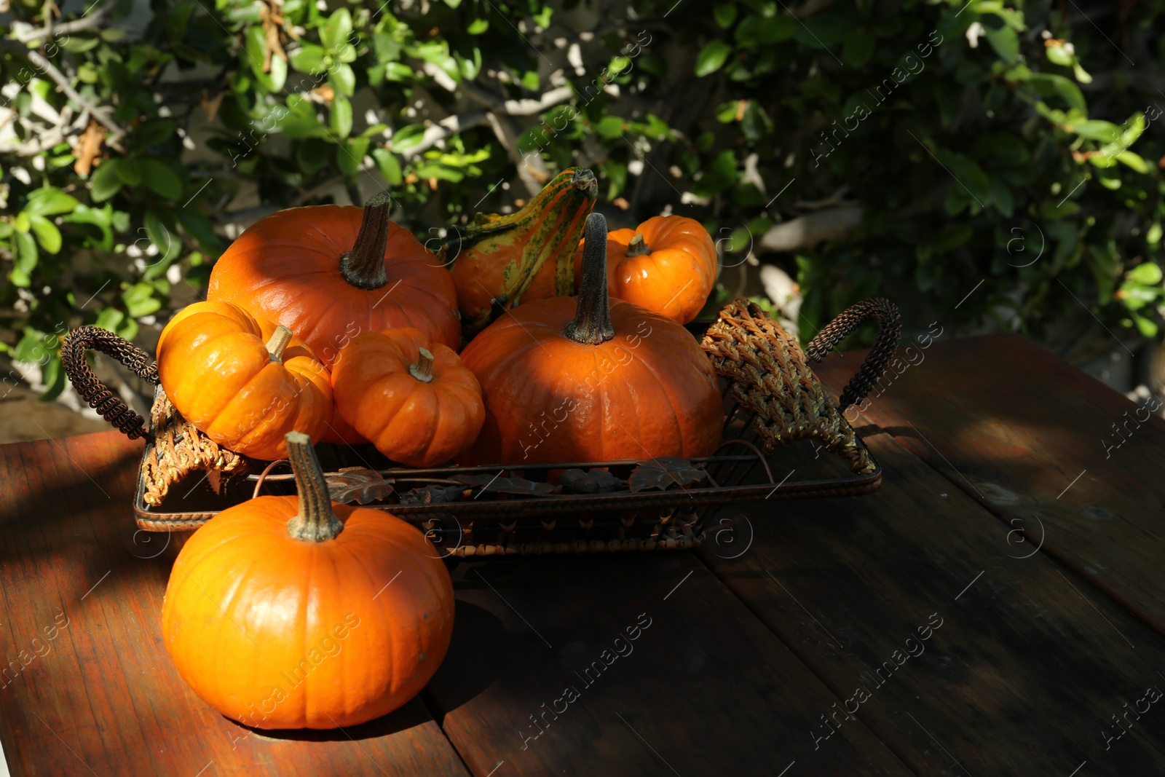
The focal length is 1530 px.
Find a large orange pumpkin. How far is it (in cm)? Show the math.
Position in the image: (306, 609)
Endpoints: (162, 609), (451, 607)
Size in pixels = √((451 − 162)² + (609 − 607)²) = 289 px
Real size ≈ 16.9 cm
Distance = focal length × real size ÷ size in pixels = 1530 × 16.9 ÷ 289 = 89.5 cm
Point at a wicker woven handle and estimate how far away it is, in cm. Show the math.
Position in the image: (96, 386)
Endpoints: (79, 328), (143, 436)
Size in pixels = √((143 − 79)² + (436 − 328)²) = 126 px
Real size ≈ 8.5 cm
Distance = focal length × real size ÷ size in pixels = 1530 × 8.5 ÷ 126 = 103.2 cm
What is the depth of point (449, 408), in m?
1.010
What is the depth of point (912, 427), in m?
1.260
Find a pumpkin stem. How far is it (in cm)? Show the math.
Position in the image: (593, 288)
Endpoints: (590, 344), (598, 213)
Size in pixels = √((598 − 590)² + (344 − 213)²) = 131 px
Real size ≈ 9.2 cm
Distance = focal length × real size ÷ size in pixels = 1530 × 9.2 ÷ 131 = 107.5 cm
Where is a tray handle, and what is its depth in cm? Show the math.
Position in the image: (875, 353)
Endpoints: (838, 410), (879, 297)
Size in pixels = √((879 − 838)² + (410 − 297)²) = 120 px
Real size ≈ 8.8 cm
Distance = focal length × real size ÷ size in pixels = 1530 × 8.8 ÷ 120 = 112.2 cm
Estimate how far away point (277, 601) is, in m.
0.885
